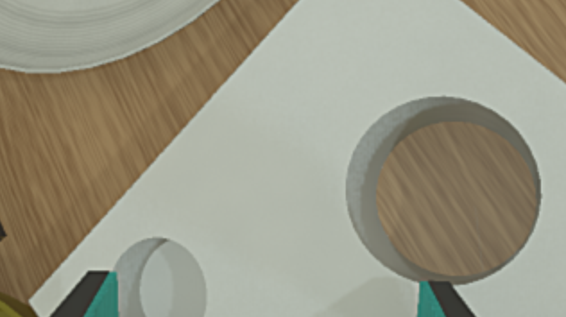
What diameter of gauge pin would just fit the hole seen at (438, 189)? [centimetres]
5
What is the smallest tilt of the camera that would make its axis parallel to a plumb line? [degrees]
20
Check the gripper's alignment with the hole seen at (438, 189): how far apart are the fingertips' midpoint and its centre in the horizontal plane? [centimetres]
5
